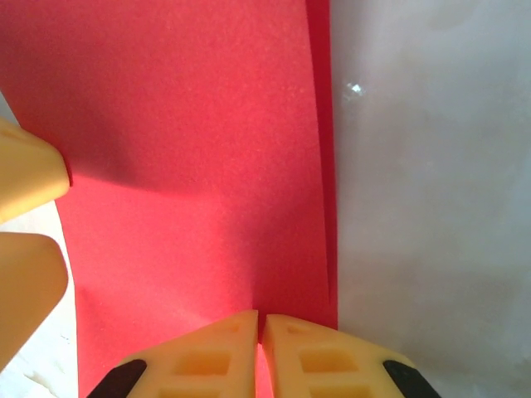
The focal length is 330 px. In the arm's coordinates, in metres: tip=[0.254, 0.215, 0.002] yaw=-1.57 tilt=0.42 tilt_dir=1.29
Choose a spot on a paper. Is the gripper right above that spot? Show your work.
Paper: pixel (191, 149)
Spot straight below the gripper: (268, 325)
Gap right in the picture ≈ -0.018 m
Gap up in the picture ≈ 0.050 m
Picture right, in the arm's axes = (cos(yaw), sin(yaw)) = (cos(-1.57), sin(-1.57)) = (0.001, -1.000)
Picture up, in the arm's axes = (-sin(yaw), cos(yaw)) = (1.000, 0.001)
Move = gap right × picture right + gap up × picture up = -0.018 × (0.001, -1.000) + 0.050 × (1.000, 0.001) = (0.050, 0.018) m
Goal = tip + move = (0.254, 0.215) + (0.050, 0.018) = (0.304, 0.233) m
Length of the move = √(0.050² + 0.018²) = 0.053 m
Lined up (within 0.02 m)? 0.053 ≥ 0.02, so no
